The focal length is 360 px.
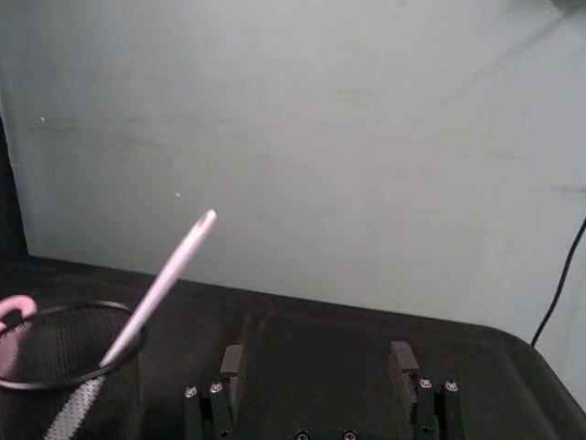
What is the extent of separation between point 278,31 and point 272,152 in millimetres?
231

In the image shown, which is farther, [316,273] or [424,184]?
[316,273]

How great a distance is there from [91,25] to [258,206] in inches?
19.98

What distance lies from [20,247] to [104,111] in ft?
1.384

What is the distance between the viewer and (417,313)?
818 mm

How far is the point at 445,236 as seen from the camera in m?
0.760

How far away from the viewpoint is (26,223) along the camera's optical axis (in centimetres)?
91.1

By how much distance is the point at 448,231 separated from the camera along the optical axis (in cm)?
75.6

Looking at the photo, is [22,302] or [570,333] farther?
[570,333]

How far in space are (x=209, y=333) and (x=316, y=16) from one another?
591mm

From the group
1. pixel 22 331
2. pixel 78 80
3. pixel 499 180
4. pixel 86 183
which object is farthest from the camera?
pixel 86 183

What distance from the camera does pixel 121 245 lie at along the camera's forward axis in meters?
0.885

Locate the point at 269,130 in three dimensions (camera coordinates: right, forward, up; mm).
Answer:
(-49, 752, 184)

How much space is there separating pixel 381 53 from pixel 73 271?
63.7cm

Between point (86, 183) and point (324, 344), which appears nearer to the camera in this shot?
point (324, 344)

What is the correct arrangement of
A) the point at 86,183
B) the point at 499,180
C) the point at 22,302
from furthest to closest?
the point at 86,183 > the point at 499,180 > the point at 22,302

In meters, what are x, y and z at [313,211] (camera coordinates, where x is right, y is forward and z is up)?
(0.044, 0.787, 0.019)

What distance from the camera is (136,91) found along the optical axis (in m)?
0.770

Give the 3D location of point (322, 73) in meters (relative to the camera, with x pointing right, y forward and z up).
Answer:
(0.057, 0.705, 0.284)

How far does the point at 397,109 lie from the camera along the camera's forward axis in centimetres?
70.4

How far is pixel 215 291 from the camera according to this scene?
19.20 inches

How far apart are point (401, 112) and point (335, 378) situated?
52.7 cm

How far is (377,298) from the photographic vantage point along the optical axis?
0.824m
